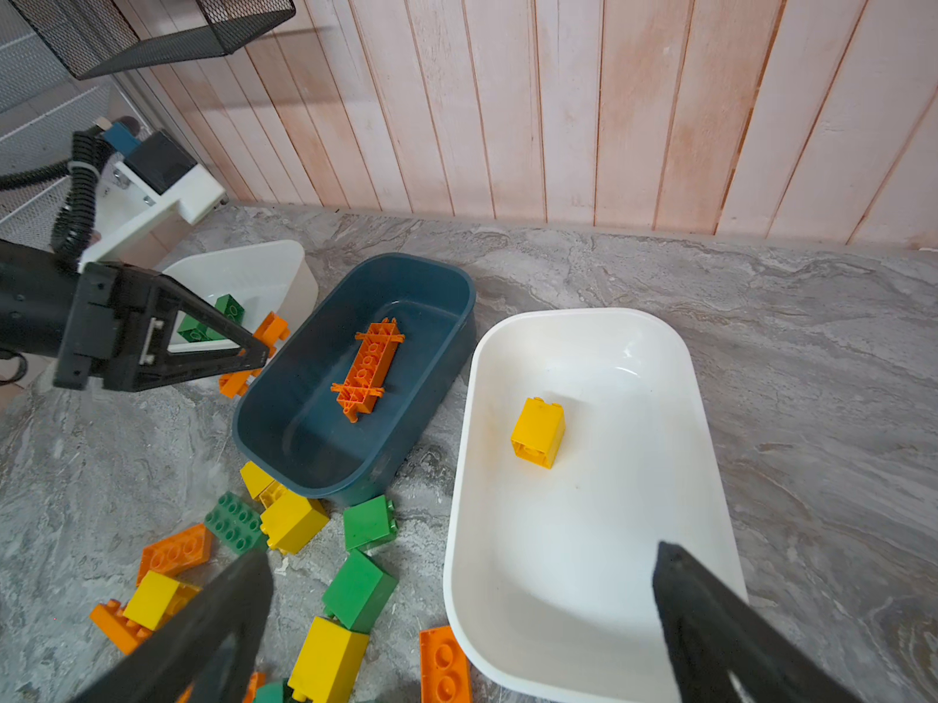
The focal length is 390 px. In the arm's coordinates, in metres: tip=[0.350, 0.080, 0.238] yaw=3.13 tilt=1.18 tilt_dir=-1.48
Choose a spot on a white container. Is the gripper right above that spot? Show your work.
White container: pixel (553, 538)
Spot straight below the gripper: (533, 647)
Error right in the picture ≈ 0.022 m
Error up in the picture ≈ 0.064 m
Picture right, in the arm's axes = (cos(yaw), sin(yaw)) = (cos(3.13), sin(3.13)) = (-1.000, 0.012)
Picture up, in the arm's axes = (-sin(yaw), cos(yaw)) = (-0.012, -1.000)
Move = error right · picture right + error up · picture up = 0.022 · (-1.000, 0.012) + 0.064 · (-0.012, -1.000) = (-0.023, -0.064) m
Target = tip + move = (0.350, 0.080) + (-0.023, -0.064) = (0.327, 0.016) m
Distance to move = √((-0.023)² + (-0.064)²) = 0.068 m
Lined up (within 0.02 m)? 0.068 ≥ 0.02, so no
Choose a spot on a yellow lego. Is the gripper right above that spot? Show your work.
Yellow lego: pixel (330, 657)
Spot straight below the gripper: (533, 647)
Error right in the picture ≈ -0.134 m
Error up in the picture ≈ -0.002 m
Picture right, in the arm's axes = (cos(yaw), sin(yaw)) = (cos(3.13), sin(3.13)) = (-1.000, 0.012)
Picture up, in the arm's axes = (-sin(yaw), cos(yaw)) = (-0.012, -1.000)
Move = error right · picture right + error up · picture up = -0.134 · (-1.000, 0.012) + (-0.002) · (-0.012, -1.000) = (0.134, 0.000) m
Target = tip + move = (0.350, 0.080) + (0.134, 0.000) = (0.484, 0.080) m
Distance to move = √(0.134² + 0.000²) = 0.134 m
Lined up (within 0.02 m)? 0.134 ≥ 0.02, so no
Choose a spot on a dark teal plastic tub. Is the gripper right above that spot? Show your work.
Dark teal plastic tub: pixel (335, 460)
Spot straight below the gripper: (533, 647)
Error right in the picture ≈ -0.175 m
Error up in the picture ≈ 0.145 m
Picture right, in the arm's axes = (cos(yaw), sin(yaw)) = (cos(3.13), sin(3.13)) = (-1.000, 0.012)
Picture up, in the arm's axes = (-sin(yaw), cos(yaw)) = (-0.012, -1.000)
Move = error right · picture right + error up · picture up = -0.175 · (-1.000, 0.012) + 0.145 · (-0.012, -1.000) = (0.173, -0.147) m
Target = tip + move = (0.350, 0.080) + (0.173, -0.147) = (0.523, -0.067) m
Distance to move = √(0.173² + (-0.147)²) = 0.227 m
Lined up (within 0.02 m)? 0.227 ≥ 0.02, so no
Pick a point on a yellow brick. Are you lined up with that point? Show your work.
Yellow brick: pixel (163, 596)
Spot straight below the gripper: (533, 647)
Error right in the picture ≈ -0.288 m
Error up in the picture ≈ 0.038 m
Picture right, in the arm's axes = (cos(yaw), sin(yaw)) = (cos(3.13), sin(3.13)) = (-1.000, 0.012)
Picture up, in the arm's axes = (-sin(yaw), cos(yaw)) = (-0.012, -1.000)
Move = error right · picture right + error up · picture up = -0.288 · (-1.000, 0.012) + 0.038 · (-0.012, -1.000) = (0.288, -0.041) m
Target = tip + move = (0.350, 0.080) + (0.288, -0.041) = (0.638, 0.039) m
Distance to move = √(0.288² + (-0.041)²) = 0.291 m
Lined up (within 0.02 m)? 0.291 ≥ 0.02, so no
